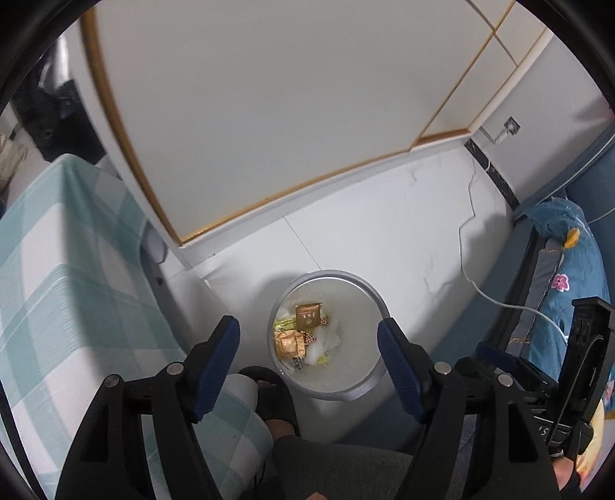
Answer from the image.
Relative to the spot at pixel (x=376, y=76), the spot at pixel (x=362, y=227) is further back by 0.365 metres.
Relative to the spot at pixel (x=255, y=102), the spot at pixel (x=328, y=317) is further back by 0.257 metres.
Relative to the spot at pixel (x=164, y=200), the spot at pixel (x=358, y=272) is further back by 0.317 metres.
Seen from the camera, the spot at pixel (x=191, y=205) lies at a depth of 0.354 metres.
